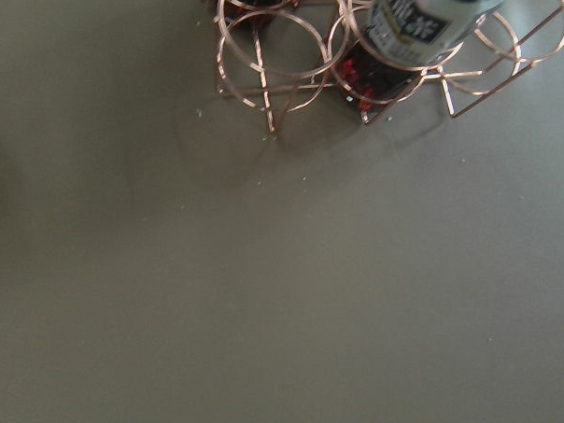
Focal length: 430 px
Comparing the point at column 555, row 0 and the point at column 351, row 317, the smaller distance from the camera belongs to the point at column 351, row 317.
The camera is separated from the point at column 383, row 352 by 37.6 centimetres.
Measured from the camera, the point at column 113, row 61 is 37.8 centimetres away.
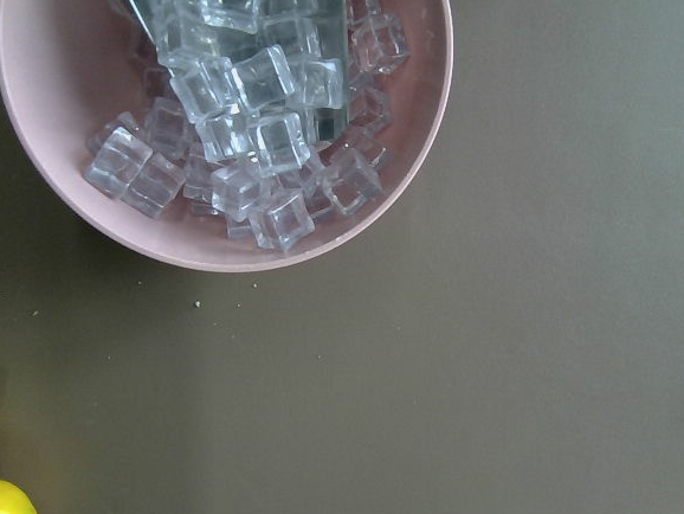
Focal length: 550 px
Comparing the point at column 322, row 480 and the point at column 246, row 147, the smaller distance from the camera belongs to the point at column 246, row 147.
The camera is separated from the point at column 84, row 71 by 28.2 centimetres.
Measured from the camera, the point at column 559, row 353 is 36.8 centimetres away.
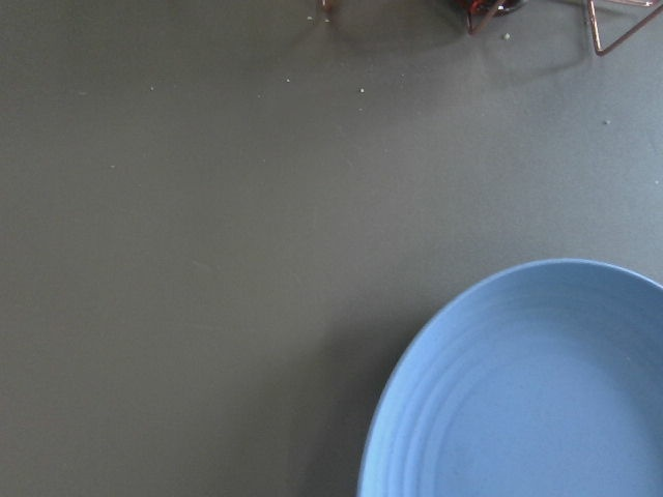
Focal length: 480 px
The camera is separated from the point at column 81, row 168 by 22.4 centimetres.
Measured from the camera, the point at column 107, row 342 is 21.2 centimetres away.
